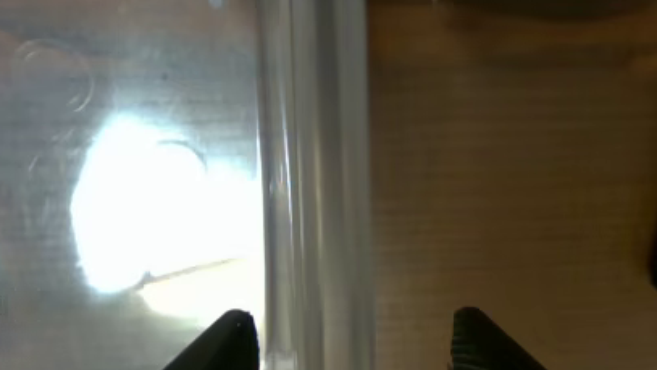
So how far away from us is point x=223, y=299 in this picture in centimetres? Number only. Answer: 17.3
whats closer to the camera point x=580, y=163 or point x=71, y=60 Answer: point x=71, y=60
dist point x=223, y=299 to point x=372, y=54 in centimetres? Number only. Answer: 9.1
